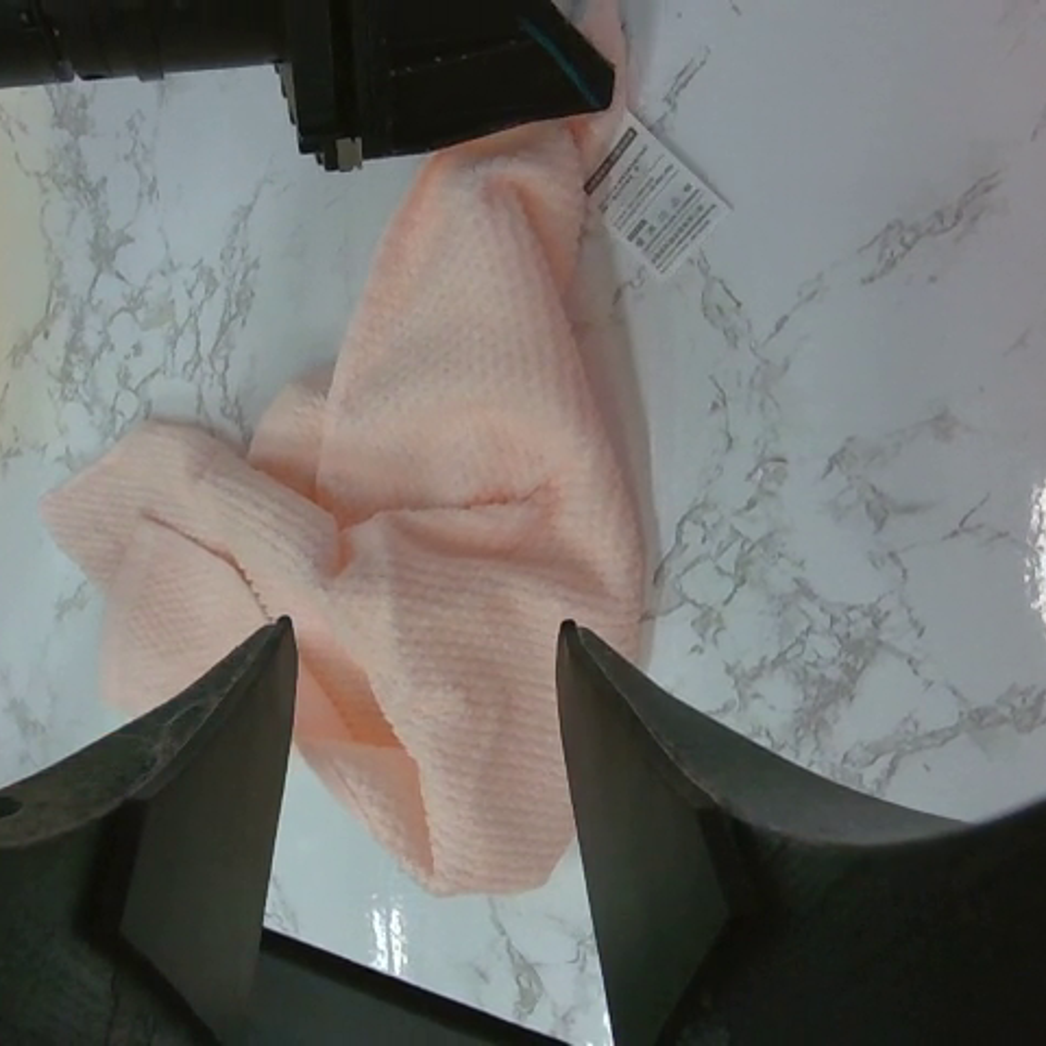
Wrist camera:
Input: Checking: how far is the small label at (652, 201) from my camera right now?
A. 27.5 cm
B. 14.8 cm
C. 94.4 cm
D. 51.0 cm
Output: A
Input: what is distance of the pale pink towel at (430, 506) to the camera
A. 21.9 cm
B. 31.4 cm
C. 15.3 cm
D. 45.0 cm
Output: B
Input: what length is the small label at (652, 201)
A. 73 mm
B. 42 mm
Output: B
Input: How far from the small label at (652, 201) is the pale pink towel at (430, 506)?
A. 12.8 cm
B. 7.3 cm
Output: A
